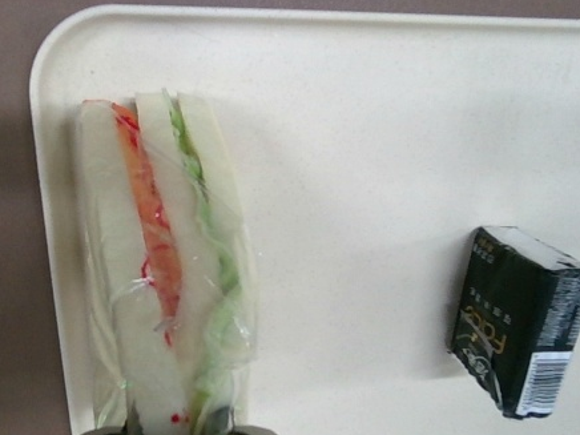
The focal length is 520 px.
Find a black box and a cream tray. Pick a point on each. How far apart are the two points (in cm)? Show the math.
Black box: pixel (519, 321), depth ≈ 22.2 cm
Cream tray: pixel (351, 133), depth ≈ 22.9 cm
Gap across the image ≈ 10.9 cm
Depth gap = 22.9 - 22.2 = 0.7 cm
Distance = √(gap across the image² + depth gap²) = √(10.9² + 0.7²) = 10.9 cm
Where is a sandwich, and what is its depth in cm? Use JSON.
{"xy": [161, 266], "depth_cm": 15.8}
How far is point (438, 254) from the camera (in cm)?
25.8
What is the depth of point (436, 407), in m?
0.292
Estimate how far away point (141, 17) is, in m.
0.199
